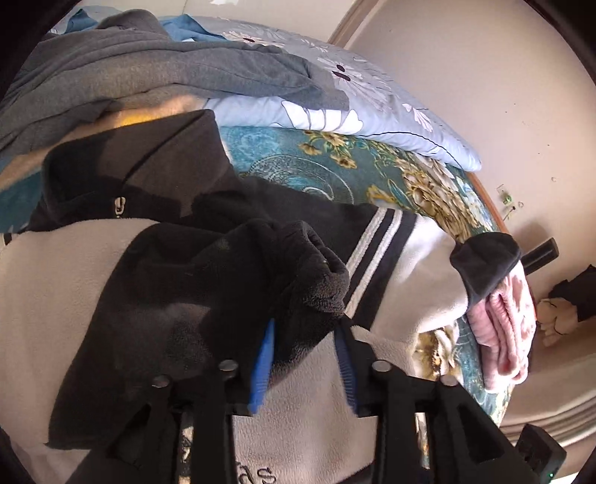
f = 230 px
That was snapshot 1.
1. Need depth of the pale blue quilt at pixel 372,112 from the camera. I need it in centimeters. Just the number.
32.5
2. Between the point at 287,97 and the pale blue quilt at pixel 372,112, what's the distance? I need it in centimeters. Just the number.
17.2
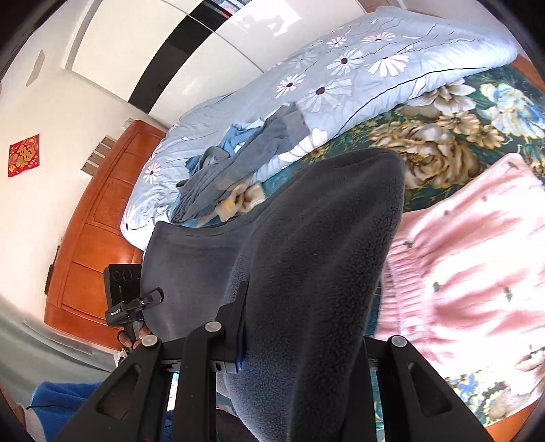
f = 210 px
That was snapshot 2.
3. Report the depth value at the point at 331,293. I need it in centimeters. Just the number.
7.8
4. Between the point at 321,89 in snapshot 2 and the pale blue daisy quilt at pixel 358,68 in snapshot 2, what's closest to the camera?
pale blue daisy quilt at pixel 358,68 in snapshot 2
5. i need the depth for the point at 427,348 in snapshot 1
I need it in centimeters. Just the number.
21.8
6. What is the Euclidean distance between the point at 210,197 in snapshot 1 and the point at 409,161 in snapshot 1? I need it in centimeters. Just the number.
42.8
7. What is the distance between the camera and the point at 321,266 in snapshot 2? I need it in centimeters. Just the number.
9.0
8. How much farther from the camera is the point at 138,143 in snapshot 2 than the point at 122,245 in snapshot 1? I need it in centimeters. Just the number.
120.8
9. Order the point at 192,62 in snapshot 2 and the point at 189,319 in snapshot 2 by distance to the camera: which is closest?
point at 189,319 in snapshot 2
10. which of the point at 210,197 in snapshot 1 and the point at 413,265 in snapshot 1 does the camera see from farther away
point at 413,265 in snapshot 1
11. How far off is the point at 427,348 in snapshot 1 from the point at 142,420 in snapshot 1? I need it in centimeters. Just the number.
26.4
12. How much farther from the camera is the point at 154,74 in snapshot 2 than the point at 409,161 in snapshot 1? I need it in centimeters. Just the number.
80.3
